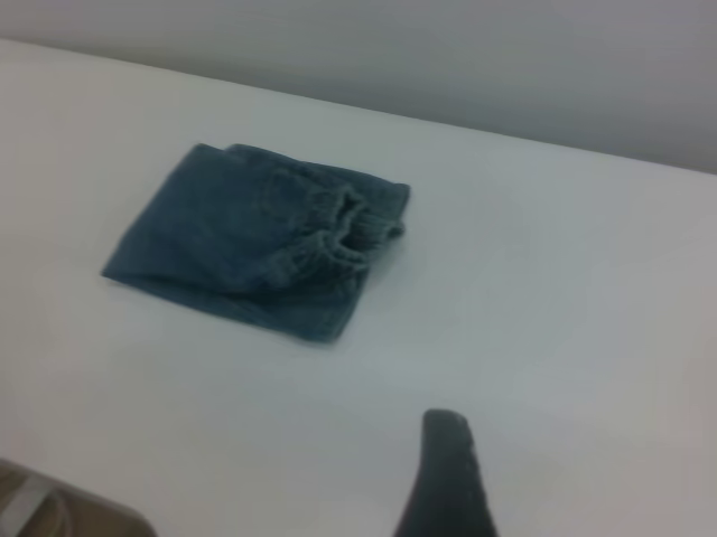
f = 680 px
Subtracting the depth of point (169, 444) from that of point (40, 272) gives 13.9 centimeters.
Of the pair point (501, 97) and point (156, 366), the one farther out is point (501, 97).
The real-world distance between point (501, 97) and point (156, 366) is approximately 52.0 centimeters.
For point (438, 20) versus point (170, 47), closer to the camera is point (438, 20).
